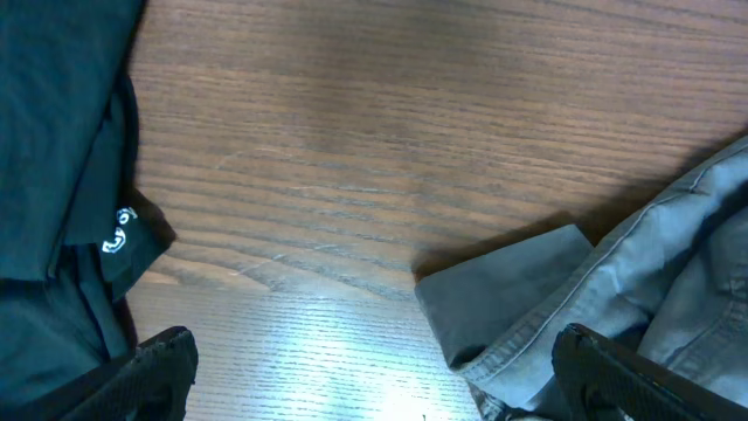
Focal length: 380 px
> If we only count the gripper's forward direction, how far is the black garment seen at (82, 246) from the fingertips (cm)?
12.8 centimeters
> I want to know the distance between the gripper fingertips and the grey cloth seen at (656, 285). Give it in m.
0.221 meters
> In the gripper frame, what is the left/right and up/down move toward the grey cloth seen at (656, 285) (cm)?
17.3 centimeters to the right, 7.2 centimeters down
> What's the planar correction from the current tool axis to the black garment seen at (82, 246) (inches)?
7.2 inches to the left, 2.0 inches down
